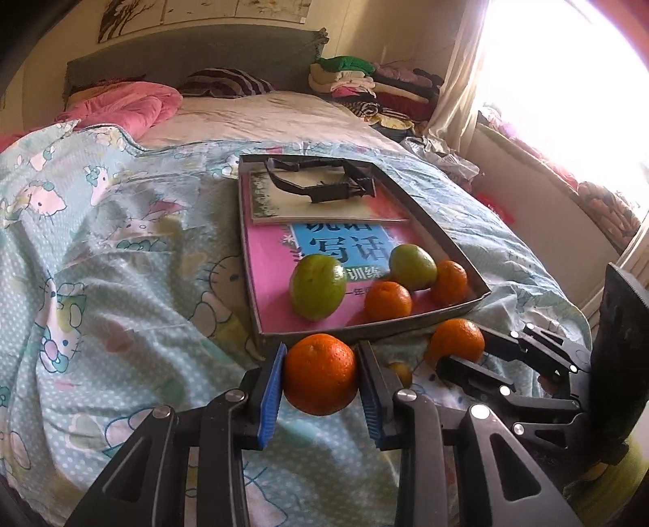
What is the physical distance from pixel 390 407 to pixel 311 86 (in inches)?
84.58

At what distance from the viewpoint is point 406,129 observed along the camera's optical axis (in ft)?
4.873

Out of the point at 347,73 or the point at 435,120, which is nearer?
the point at 347,73

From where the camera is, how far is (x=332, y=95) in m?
1.333

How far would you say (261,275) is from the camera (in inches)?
8.42

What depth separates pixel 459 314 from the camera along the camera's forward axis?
0.211 m

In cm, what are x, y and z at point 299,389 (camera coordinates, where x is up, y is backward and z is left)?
(-4.6, -10.0, 1.0)

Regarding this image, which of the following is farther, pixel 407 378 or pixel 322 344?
pixel 407 378

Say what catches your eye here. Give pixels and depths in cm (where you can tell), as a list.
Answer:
- large green fruit [318,285]: 17.4 cm
- small yellowish fruit [399,370]
- pale booklet [284,206]: 27.8 cm
- pink book [271,267]: 22.3 cm
- shallow grey tray [462,259]
- smaller green fruit [413,266]: 21.4 cm

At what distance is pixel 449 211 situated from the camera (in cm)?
39.4

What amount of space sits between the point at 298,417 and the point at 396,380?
78mm

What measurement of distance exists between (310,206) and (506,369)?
29.2 cm

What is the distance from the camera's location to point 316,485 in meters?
0.115

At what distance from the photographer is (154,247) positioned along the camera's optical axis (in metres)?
0.205

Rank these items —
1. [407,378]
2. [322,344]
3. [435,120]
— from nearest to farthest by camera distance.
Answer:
[322,344] → [407,378] → [435,120]

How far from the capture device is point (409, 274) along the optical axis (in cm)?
21.6

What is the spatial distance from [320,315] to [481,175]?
187.4cm

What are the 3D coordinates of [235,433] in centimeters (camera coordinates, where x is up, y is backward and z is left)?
(-4.7, -6.5, 2.7)
